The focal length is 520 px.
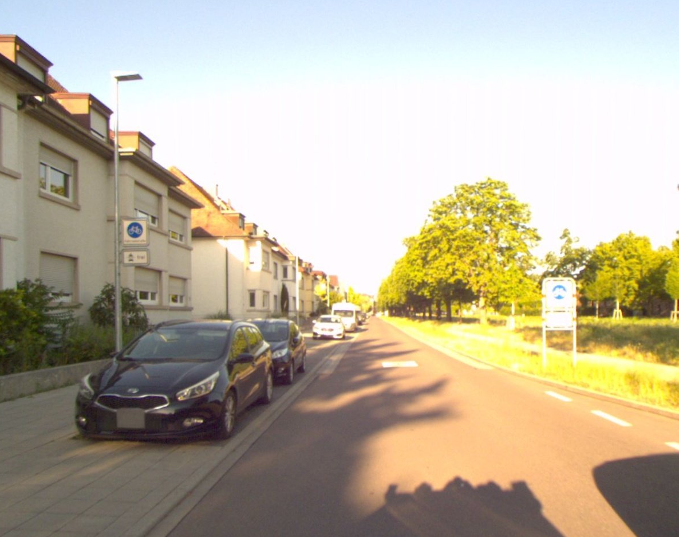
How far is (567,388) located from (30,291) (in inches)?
506

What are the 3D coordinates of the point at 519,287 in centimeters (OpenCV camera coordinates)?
(1408, 155, 3945)

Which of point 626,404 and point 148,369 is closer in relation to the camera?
point 148,369

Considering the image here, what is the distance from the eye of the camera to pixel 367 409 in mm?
8582

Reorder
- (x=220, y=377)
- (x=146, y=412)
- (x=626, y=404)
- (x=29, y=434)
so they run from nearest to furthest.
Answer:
(x=146, y=412) → (x=220, y=377) → (x=29, y=434) → (x=626, y=404)

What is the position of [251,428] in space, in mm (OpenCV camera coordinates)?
(-1269, 2394, 7663)

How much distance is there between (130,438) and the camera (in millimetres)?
5591

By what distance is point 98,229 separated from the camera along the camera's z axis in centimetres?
1807

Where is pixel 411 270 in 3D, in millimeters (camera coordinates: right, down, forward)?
(8748, 479, 61156)

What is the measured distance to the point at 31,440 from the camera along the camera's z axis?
6.72 meters

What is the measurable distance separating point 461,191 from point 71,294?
3215cm

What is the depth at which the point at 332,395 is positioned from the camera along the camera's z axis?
10805mm

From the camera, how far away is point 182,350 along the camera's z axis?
23.8 feet

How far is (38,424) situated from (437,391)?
6.80m

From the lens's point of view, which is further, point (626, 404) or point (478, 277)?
point (478, 277)

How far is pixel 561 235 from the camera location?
81.0 feet

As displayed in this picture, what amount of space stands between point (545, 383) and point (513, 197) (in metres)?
34.8

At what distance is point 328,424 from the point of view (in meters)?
7.87

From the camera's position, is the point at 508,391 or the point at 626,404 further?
the point at 508,391

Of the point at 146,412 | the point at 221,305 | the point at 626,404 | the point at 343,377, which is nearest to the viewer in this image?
the point at 146,412

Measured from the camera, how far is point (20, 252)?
14185 millimetres

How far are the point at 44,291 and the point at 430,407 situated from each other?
1071 centimetres

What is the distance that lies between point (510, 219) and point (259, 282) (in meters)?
19.9
